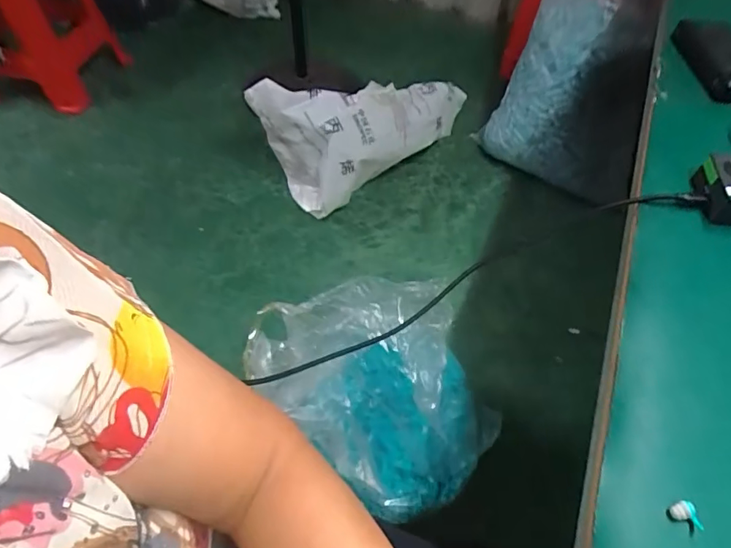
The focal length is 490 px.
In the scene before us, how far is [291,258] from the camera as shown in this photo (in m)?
1.44

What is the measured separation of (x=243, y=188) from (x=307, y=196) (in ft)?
0.66

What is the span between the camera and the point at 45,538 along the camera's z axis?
7.40 inches

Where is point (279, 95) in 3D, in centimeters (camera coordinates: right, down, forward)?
(-22.2, -46.2, 127.6)

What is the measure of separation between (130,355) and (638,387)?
351 millimetres

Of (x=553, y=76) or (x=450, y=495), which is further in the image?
(x=553, y=76)

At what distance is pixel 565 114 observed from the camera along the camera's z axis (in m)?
1.28

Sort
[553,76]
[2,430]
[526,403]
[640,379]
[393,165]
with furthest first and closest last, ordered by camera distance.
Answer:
[393,165]
[553,76]
[526,403]
[640,379]
[2,430]

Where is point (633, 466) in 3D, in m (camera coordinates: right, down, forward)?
(0.188, 0.135, 0.333)

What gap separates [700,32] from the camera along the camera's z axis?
661 mm

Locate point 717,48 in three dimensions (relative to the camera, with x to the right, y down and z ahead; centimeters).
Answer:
(46.7, -30.0, 64.3)

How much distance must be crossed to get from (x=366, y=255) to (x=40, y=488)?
1239mm

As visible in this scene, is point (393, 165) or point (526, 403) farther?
point (393, 165)

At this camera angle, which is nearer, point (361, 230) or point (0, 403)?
point (0, 403)

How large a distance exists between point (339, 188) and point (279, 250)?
0.827ft

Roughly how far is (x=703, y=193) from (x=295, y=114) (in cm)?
97.7

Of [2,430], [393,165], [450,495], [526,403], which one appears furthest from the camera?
[393,165]

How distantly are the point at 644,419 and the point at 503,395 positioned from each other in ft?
2.49

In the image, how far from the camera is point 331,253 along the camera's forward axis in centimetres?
140.6

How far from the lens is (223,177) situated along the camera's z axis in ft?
5.00

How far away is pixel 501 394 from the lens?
108.6 cm

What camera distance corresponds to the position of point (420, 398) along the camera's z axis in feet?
2.47

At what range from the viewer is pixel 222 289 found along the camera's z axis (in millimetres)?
1383
